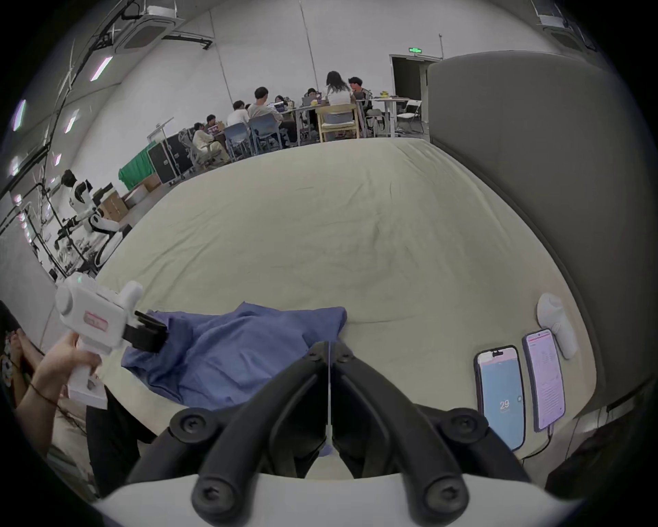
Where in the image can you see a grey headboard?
(534, 178)

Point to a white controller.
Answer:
(556, 324)

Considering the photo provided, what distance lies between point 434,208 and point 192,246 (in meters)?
0.70

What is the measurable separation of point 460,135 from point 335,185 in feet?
2.12

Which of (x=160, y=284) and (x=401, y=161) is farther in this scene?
(x=401, y=161)

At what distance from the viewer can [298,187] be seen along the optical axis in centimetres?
64.0

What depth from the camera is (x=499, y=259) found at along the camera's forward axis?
0.30 m

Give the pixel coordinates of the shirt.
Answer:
(241, 353)

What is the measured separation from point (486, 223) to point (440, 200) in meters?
0.14

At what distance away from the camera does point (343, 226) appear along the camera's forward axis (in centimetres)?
44.3

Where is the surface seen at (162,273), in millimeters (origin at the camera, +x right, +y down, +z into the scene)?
(-492, 28, 442)

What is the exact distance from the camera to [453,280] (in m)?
0.30

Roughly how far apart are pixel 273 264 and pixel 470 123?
0.89 meters

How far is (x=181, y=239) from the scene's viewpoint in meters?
0.56

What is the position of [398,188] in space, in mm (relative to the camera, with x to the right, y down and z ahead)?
(208, -227, 538)

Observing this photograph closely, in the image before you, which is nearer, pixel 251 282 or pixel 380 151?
pixel 251 282

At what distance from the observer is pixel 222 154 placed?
3.25m

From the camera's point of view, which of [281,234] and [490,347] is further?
[281,234]

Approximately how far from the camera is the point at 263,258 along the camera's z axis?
0.41m

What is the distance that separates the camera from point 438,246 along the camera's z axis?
35.8 cm
